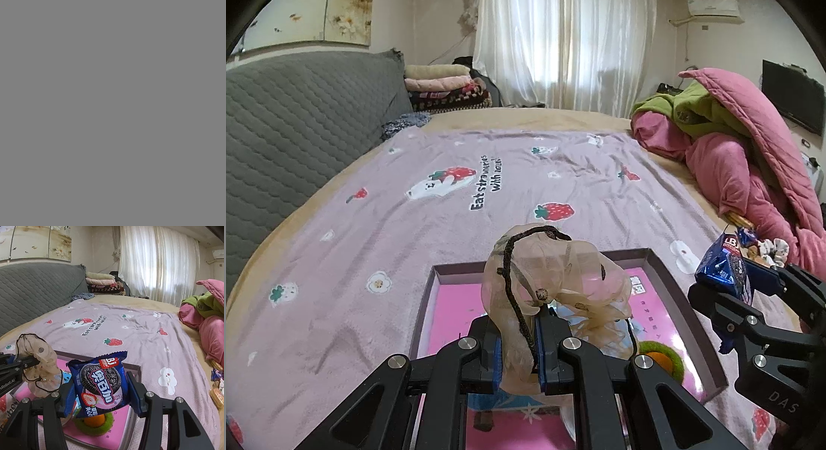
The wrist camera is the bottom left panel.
**I'd like the distance from the camera to the blue cookie packet seen at column 102, row 383. Use mm. A rough figure will do. Digits only.**
92

**Figure out whether point column 87, row 430 or point column 61, row 278 is nearer the camera.**
point column 87, row 430

**How much distance separates the camera from point column 63, row 425? Use mm. A rough figure will do. Digits only.**
141

**delta depth point column 162, row 305 vs point column 134, row 419? Use mm. A rough figure will do. Digits only.**
1060

**Am I right that point column 144, row 351 is closer to the camera than point column 85, row 358, or not?**
No

